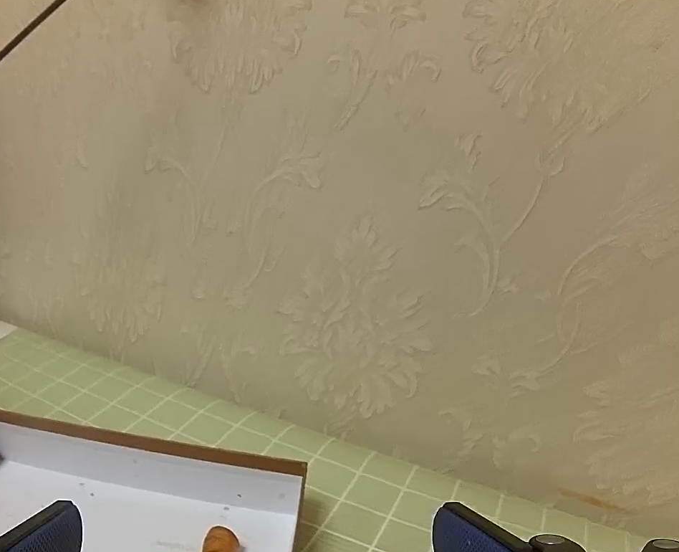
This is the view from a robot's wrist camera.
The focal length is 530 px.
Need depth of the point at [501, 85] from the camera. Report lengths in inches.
14.3
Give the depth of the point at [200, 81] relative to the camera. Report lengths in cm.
45.2
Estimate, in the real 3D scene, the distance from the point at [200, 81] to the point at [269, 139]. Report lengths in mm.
90
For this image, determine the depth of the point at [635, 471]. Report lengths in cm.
36.9
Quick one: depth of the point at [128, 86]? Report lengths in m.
0.481
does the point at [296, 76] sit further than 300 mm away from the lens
Yes
